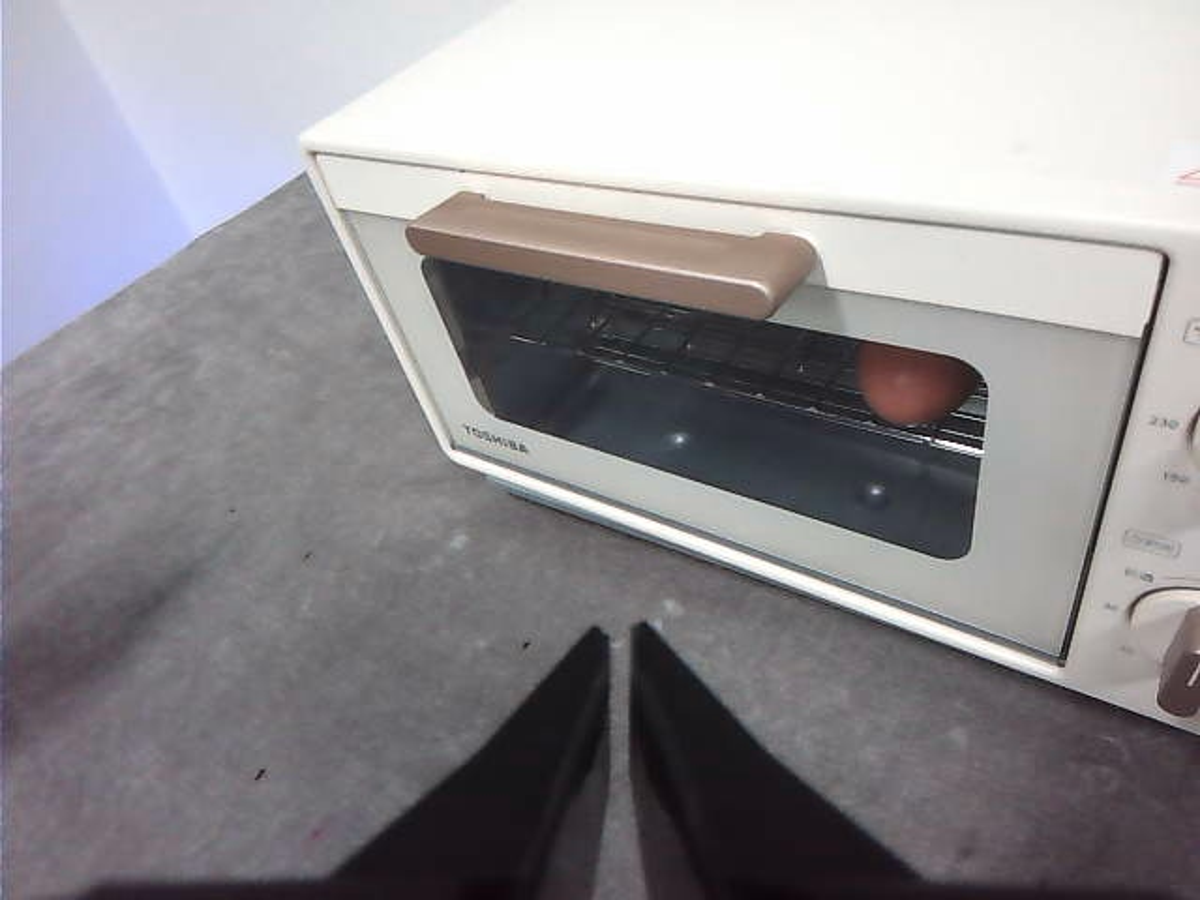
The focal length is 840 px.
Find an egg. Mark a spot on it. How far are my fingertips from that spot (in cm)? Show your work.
Where the fingertips would meet: at (621, 650), depth ≈ 12.3 cm
Egg: at (910, 385), depth ≈ 25.1 cm
Ahead = object depth − fingertip depth = 25.1 − 12.3 = 12.8 cm
Right of the fingertips ≈ 8.7 cm
Down from the fingertips ≈ -4.8 cm
Distance = √(ahead² + right² + down²) = √(12.8² + 8.7² + (-4.8)²) = 16.2 cm
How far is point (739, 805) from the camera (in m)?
0.075
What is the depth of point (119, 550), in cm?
48.7
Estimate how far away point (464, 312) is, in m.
0.373
